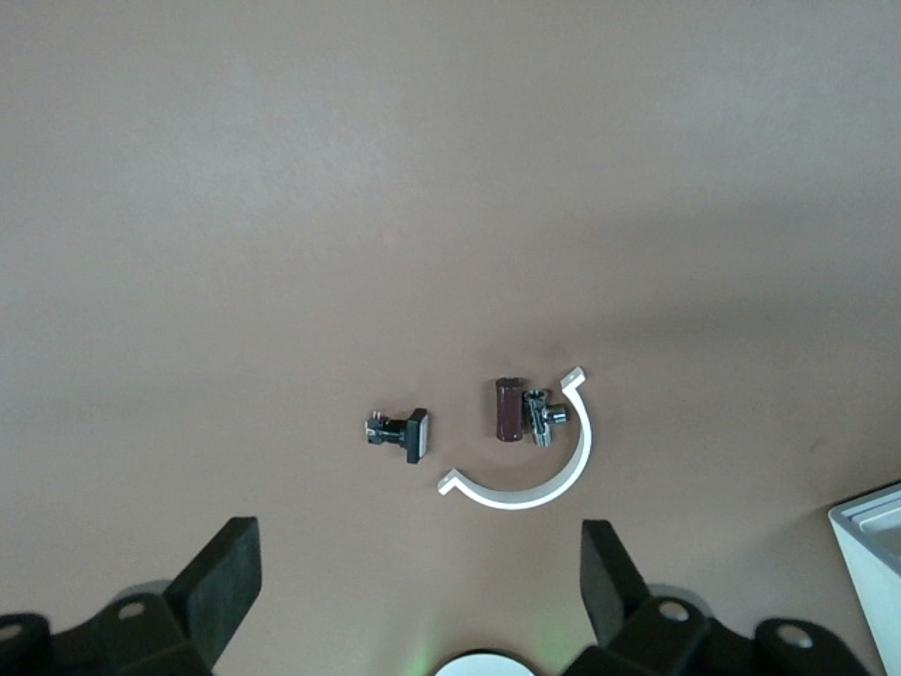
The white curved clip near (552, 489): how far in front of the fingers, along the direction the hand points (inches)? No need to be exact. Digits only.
16
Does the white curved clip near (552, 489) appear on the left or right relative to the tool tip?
right
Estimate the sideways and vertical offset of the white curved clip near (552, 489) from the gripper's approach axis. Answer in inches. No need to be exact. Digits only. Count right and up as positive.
5, -5
